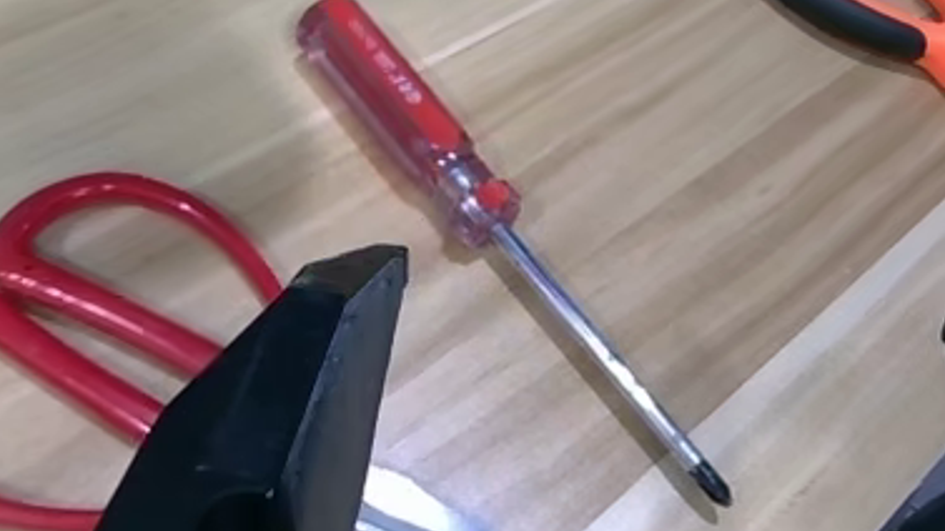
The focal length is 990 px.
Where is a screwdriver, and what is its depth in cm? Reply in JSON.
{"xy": [349, 51], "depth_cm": 28.4}
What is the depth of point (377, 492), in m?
0.249
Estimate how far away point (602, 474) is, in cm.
26.4
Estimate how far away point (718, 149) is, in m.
0.327
